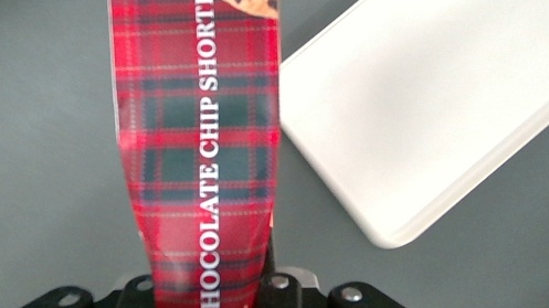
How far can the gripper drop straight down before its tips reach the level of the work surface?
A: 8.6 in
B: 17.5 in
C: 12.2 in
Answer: C
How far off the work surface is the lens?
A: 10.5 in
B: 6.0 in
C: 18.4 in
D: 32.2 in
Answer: C
